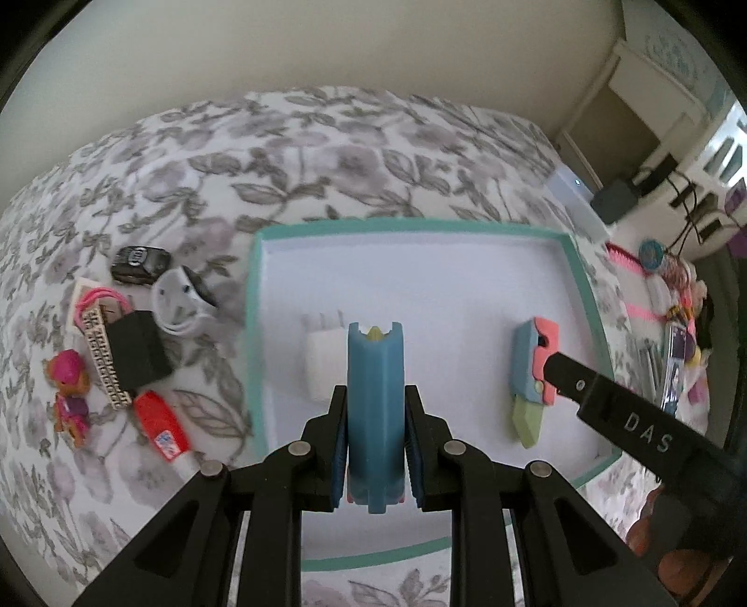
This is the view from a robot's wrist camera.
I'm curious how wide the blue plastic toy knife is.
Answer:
around 2 cm
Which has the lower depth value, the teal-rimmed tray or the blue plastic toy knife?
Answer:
the blue plastic toy knife
